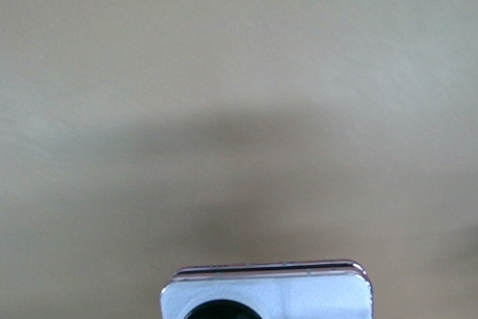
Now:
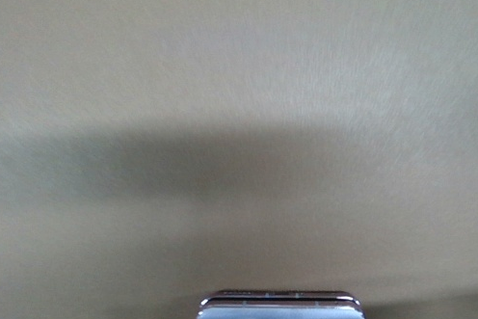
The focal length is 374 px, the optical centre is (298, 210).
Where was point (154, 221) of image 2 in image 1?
[340, 183]
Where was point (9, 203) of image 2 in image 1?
[265, 175]
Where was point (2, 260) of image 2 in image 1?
[259, 205]
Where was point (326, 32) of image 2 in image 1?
[436, 83]
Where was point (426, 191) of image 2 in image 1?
out of view
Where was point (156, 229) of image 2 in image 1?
[340, 188]
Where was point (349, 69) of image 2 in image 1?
[447, 102]
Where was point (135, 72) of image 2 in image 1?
[336, 106]
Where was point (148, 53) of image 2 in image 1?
[344, 96]
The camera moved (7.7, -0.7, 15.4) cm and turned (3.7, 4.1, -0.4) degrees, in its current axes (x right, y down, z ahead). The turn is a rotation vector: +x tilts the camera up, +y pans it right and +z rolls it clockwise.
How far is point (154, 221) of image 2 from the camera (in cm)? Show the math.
Match in image 1: (340, 183)
Lens distortion: small
Corrected for the turn = (340, 183) rotated by (-3.7, -4.1, 0.4) degrees = (313, 207)
Parallax in x = 313 − 154 = 159 px
Pixels from centre = 313 − 298 = 15 px
Depth = (focal length × move right − pixels from centre × move ahead) / parallax = (374 × 7.7 − 15 × 15.4) / 159 = (2879.8 − 231) / 159 = 2648.8 / 159 = 16.7 cm
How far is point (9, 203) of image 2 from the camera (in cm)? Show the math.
Match in image 1: (265, 175)
Lens distortion: small
Corrected for the turn = (265, 175) rotated by (-3.7, -4.1, 0.4) degrees = (238, 199)
Parallax in x = 238 − 9 = 229 px
Pixels from centre = 238 − 298 = -60 px
Depth = (focal length × move right − pixels from centre × move ahead) / parallax = (374 × 7.7 − (-60) × 15.4) / 229 = (2879.8 − (-924)) / 229 = 3803.8 / 229 = 16.6 cm
